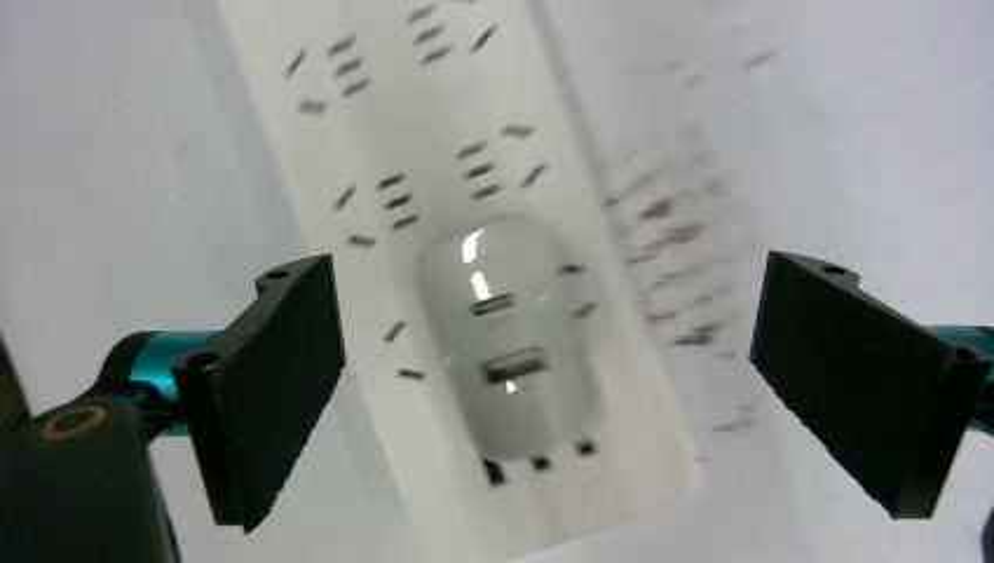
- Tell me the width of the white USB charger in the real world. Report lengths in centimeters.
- Approx. 4 centimeters.
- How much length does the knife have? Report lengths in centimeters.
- Knife not found.
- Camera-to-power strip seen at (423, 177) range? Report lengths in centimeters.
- Approx. 15 centimeters.
